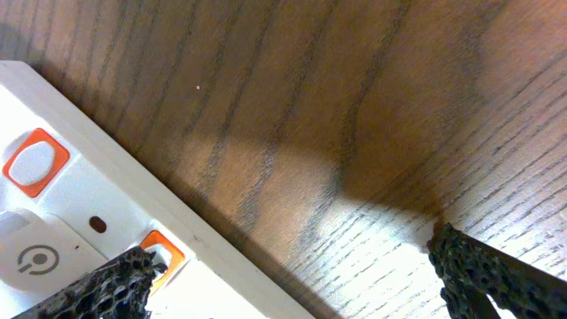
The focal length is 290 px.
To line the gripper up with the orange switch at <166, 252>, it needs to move 4.0 centimeters to the left.
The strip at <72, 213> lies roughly 7.5 centimeters from the fingertips.
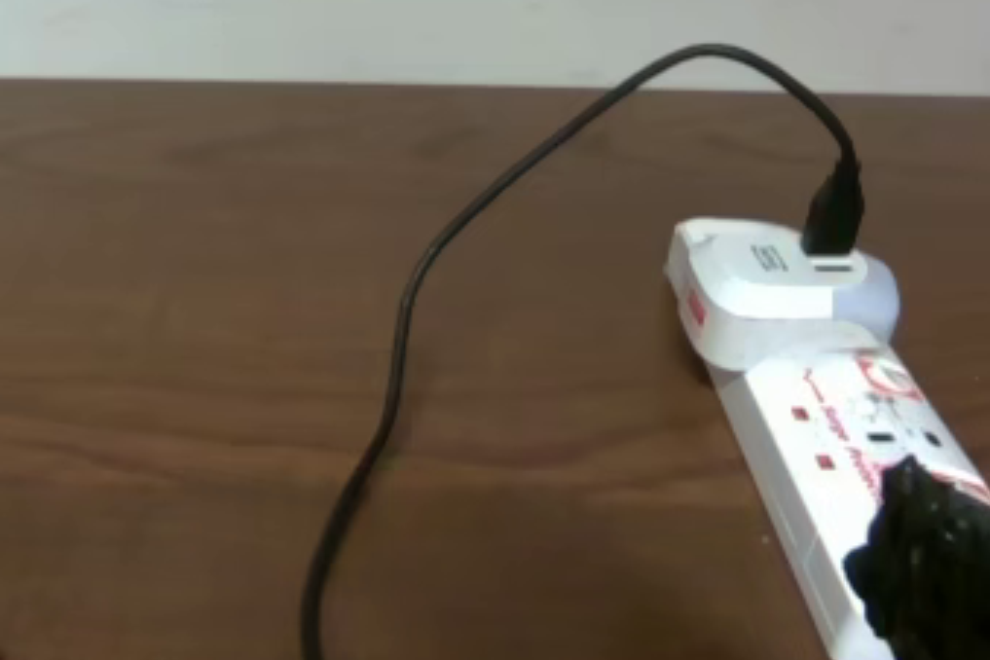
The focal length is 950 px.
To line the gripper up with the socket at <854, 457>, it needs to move 15.5 centimeters to the right.
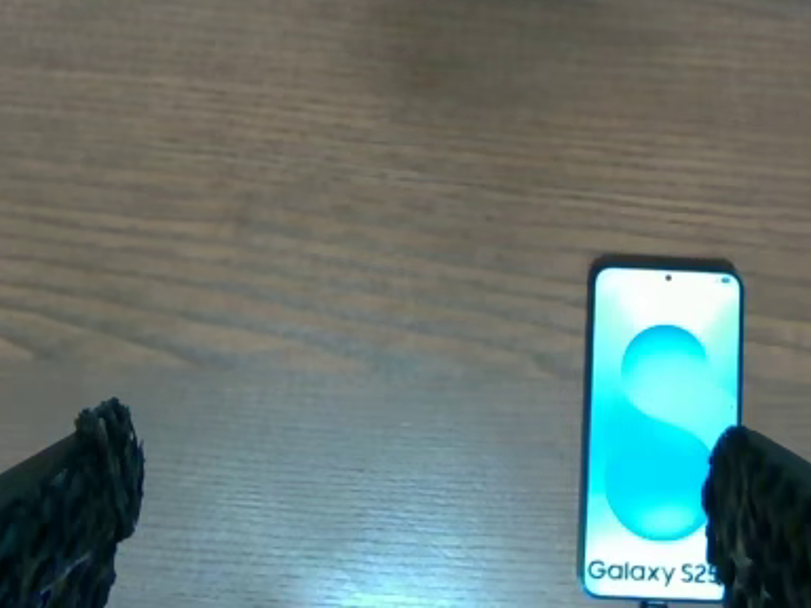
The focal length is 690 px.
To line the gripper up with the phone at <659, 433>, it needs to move 11.3 centimeters to the right.
